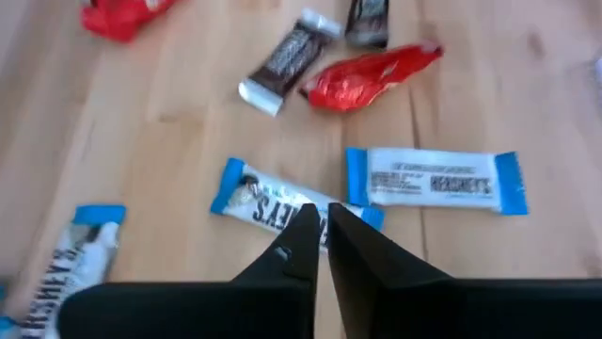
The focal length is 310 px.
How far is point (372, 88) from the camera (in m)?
0.183
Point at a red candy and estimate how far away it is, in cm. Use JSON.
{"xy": [348, 85], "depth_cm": 18.0}
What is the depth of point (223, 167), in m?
0.187
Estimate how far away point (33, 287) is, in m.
0.171
